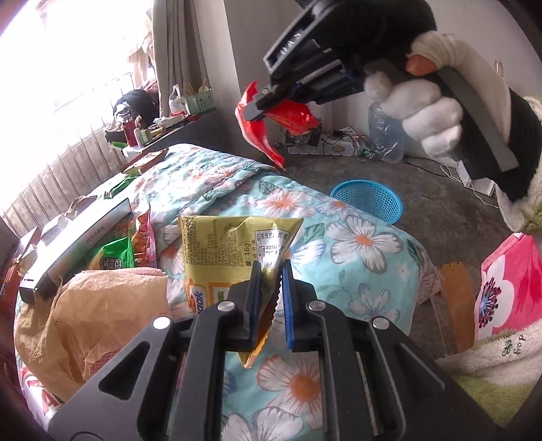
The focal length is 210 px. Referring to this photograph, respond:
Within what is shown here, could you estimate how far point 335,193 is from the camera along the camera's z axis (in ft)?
2.319

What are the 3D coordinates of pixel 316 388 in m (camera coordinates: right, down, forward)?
(0.028, 0.111, 0.098)

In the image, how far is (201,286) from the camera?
0.130 metres

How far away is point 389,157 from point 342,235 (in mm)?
1286

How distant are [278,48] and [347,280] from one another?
0.584 feet

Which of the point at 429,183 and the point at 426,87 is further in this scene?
the point at 429,183

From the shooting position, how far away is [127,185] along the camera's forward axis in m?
0.341

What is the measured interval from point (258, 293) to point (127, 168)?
46.3 centimetres

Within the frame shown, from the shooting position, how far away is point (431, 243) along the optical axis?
2.291 feet

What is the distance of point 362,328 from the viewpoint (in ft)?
0.222

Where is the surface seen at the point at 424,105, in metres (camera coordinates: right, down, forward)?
(0.089, -0.065, 0.085)

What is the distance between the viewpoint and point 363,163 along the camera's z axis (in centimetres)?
121.8

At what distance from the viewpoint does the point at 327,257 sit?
17.3 centimetres

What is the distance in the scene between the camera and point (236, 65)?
1.010 m

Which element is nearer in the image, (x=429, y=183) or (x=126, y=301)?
(x=126, y=301)

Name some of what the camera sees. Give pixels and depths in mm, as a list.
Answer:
- yellow packet (224, 248): 141 mm
- basket (368, 200): 748 mm

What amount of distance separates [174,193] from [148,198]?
48mm

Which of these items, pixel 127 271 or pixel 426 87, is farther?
pixel 127 271
